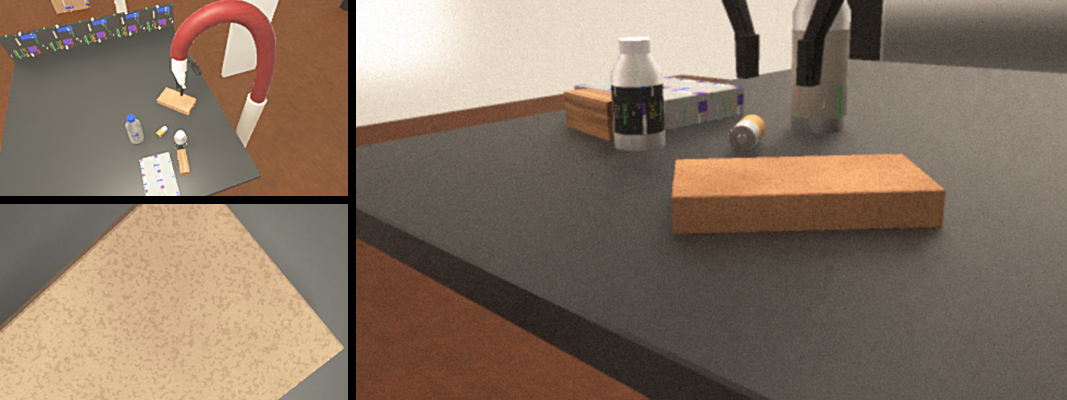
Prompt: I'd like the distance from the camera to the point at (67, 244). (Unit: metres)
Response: 0.189 m

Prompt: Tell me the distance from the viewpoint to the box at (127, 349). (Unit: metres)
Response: 0.176 m

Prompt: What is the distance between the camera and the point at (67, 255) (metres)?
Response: 0.190 m

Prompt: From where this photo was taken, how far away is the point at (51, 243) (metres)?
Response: 0.188 m

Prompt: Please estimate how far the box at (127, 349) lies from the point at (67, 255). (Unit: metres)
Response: 0.047 m

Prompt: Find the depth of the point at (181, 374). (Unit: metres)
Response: 0.182 m

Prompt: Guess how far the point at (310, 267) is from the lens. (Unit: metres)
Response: 0.203 m

